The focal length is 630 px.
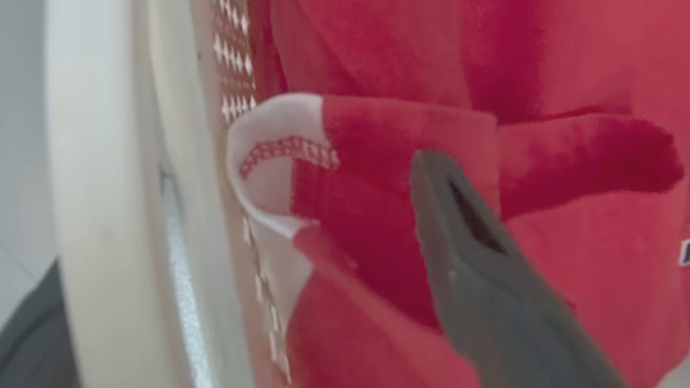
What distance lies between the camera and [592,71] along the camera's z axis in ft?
0.428

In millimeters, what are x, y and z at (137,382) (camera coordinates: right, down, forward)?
(-21, 19, 65)

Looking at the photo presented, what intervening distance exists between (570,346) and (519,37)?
0.254 feet

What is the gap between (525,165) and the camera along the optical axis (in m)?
0.129

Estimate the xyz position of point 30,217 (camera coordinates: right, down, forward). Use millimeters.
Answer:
(-110, 8, 213)

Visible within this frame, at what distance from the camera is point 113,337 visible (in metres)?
0.063

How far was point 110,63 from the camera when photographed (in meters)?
0.059

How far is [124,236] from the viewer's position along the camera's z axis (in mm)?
62

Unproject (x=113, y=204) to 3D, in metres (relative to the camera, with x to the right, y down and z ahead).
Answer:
(-0.023, 0.001, 0.061)

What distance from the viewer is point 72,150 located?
5.9 centimetres

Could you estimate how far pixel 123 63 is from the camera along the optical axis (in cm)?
5.9

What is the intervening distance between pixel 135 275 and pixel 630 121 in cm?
10.9

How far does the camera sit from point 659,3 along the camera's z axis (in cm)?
13.5

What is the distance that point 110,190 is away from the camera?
0.199 feet
